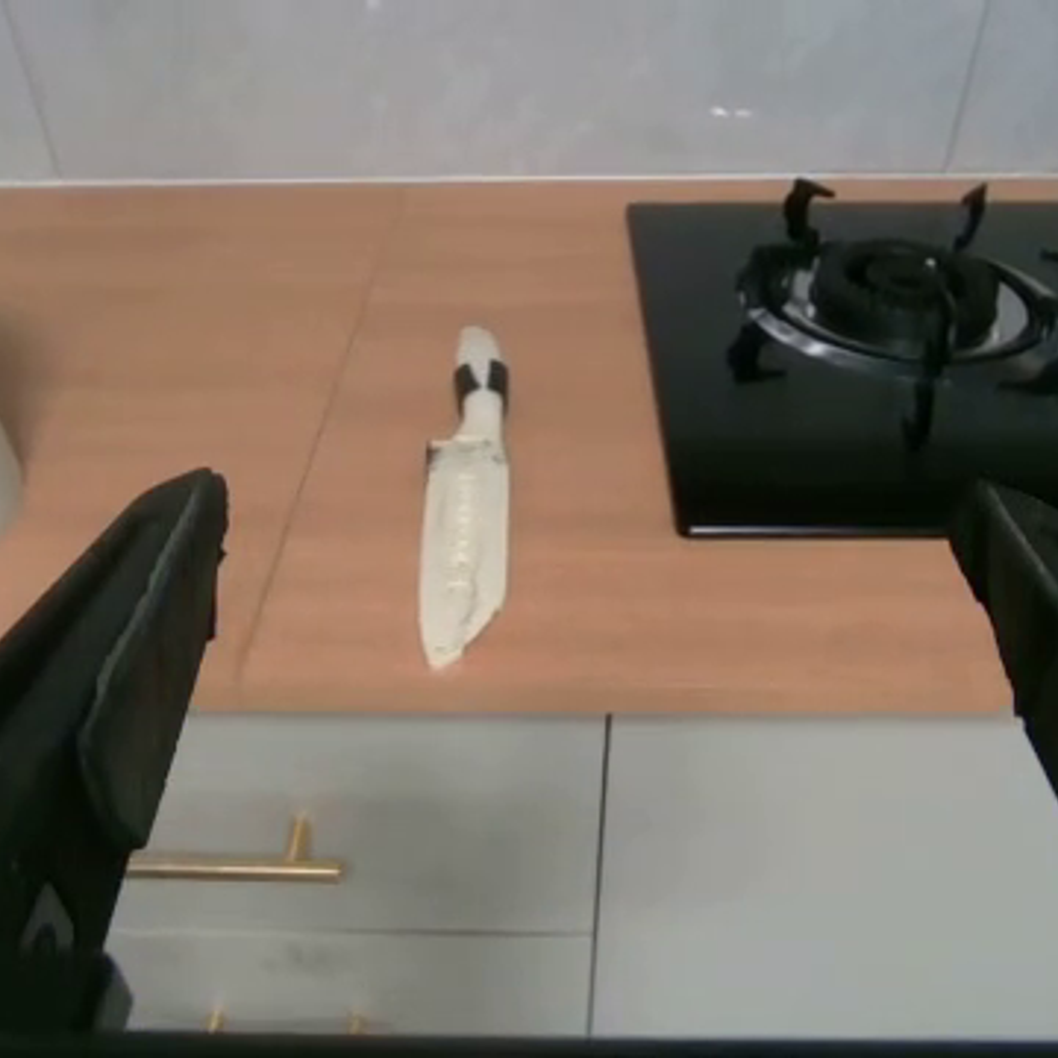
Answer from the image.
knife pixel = x=462, y=495
